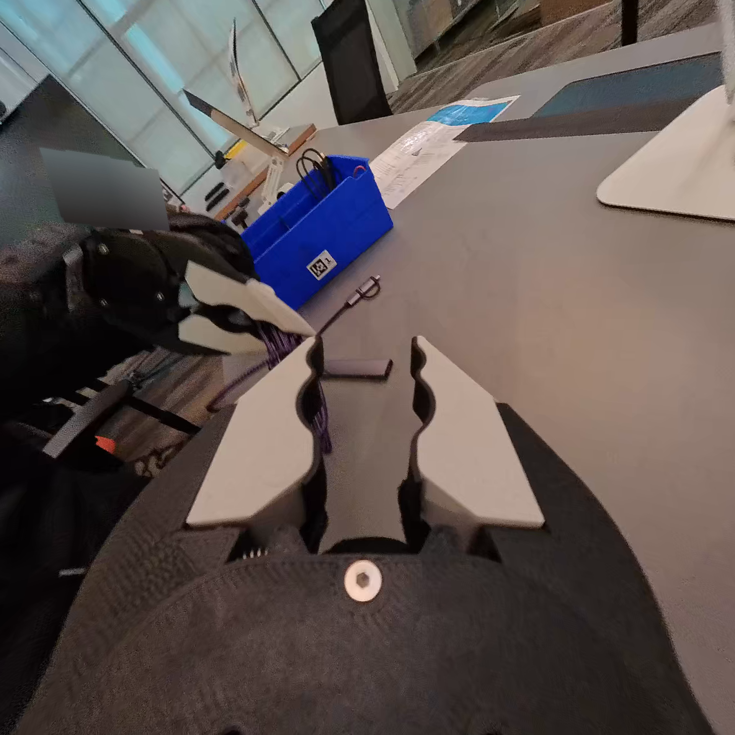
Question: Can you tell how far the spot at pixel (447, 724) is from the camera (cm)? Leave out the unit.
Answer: 3.7

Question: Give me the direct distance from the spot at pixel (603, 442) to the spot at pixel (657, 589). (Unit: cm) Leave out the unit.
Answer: 7.3

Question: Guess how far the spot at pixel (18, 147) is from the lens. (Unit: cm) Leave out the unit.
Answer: 244.0

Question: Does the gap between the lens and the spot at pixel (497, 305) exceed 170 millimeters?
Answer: Yes.

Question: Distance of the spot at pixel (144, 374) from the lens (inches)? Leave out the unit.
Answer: 118.6

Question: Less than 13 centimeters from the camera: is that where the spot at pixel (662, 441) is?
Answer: No.

